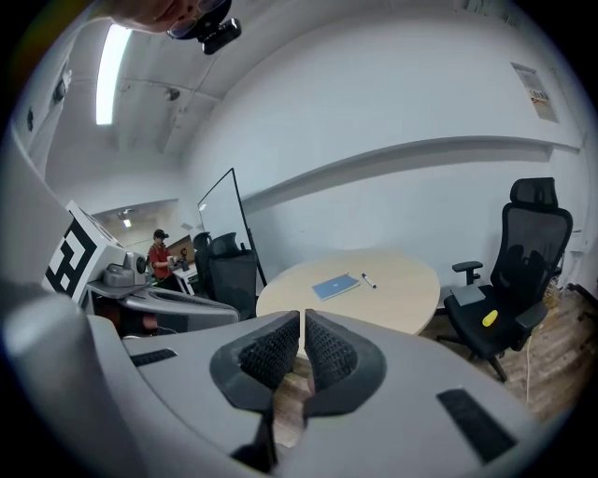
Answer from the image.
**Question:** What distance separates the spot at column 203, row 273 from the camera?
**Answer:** 114.5 cm

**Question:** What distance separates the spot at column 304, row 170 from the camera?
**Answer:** 114.9 cm

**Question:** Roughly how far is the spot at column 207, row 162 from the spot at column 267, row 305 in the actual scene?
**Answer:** 233.6 cm

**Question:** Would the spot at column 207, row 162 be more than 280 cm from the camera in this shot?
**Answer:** No

